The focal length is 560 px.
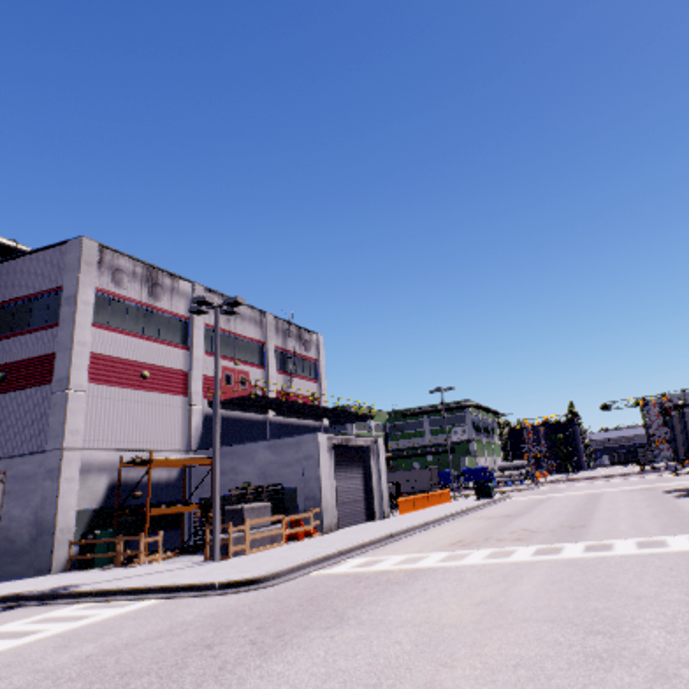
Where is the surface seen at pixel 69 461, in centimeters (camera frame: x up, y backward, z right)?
(-485, -2655, -1165)

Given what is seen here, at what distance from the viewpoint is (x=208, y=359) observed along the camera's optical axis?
3625cm

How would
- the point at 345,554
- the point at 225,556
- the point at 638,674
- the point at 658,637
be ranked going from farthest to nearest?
the point at 225,556, the point at 345,554, the point at 658,637, the point at 638,674

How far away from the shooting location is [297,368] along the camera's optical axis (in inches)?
1824

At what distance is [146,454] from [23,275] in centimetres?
1099

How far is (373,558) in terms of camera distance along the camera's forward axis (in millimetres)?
19893

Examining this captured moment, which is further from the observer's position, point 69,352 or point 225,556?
point 69,352

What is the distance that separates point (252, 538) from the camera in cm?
2432

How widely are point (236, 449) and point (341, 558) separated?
525 inches

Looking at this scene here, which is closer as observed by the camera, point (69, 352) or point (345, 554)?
point (345, 554)

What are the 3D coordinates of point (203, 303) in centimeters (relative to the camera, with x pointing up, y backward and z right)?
(179, -2360, -560)

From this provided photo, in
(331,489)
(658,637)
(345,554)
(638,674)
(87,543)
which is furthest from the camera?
(331,489)

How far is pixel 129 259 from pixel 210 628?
23638mm

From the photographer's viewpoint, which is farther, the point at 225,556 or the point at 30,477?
the point at 30,477

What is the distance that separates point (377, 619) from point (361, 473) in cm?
2450

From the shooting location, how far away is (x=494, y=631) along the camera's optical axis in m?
8.95

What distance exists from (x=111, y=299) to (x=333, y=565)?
18.4m

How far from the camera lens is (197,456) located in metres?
32.1

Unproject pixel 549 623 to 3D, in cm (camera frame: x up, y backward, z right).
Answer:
(-430, -899, 324)

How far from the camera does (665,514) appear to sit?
2212cm

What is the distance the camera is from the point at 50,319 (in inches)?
1138

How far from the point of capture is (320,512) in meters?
29.2

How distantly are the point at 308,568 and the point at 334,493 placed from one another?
12.5 meters
